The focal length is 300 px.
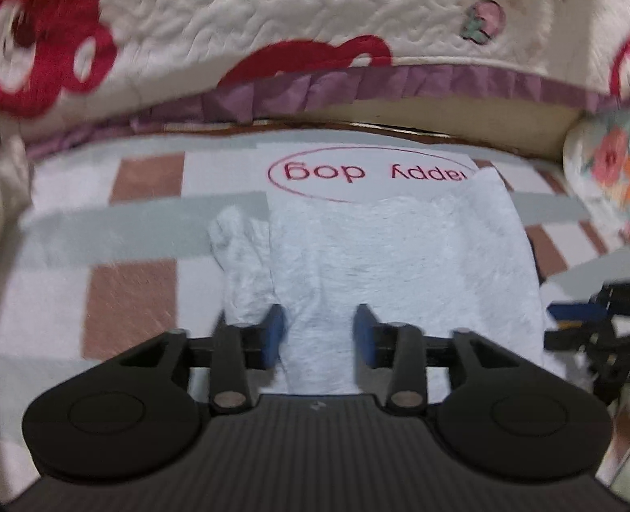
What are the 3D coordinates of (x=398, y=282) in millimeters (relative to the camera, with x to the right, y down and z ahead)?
(55, 17, 193)

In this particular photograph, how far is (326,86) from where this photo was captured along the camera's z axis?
303 mm

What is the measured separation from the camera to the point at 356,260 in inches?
7.62

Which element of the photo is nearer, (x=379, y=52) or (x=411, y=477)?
(x=411, y=477)

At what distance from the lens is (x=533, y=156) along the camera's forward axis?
0.468m

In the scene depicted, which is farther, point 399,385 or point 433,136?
point 433,136

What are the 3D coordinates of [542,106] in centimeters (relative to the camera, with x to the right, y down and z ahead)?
(39.3, -25.2, 36.1)

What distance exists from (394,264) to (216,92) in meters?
0.254

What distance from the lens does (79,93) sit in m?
0.215

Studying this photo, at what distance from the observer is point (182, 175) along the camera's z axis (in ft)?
0.817

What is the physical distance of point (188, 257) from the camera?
20.0cm

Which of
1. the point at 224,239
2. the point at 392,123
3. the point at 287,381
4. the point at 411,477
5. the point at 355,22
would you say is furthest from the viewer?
the point at 392,123

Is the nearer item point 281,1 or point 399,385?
point 399,385

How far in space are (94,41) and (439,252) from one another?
1.266 ft

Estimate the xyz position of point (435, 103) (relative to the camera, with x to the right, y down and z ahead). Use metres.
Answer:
(0.162, -0.204, 0.346)

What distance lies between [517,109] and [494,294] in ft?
1.234

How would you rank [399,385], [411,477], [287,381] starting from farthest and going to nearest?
[287,381]
[399,385]
[411,477]

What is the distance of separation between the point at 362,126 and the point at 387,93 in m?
0.056

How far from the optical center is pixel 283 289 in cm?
16.6

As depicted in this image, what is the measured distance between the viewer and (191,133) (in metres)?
0.291

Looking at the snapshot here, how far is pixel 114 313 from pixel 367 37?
34.7cm

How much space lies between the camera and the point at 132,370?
65 mm

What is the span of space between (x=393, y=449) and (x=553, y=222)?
441mm
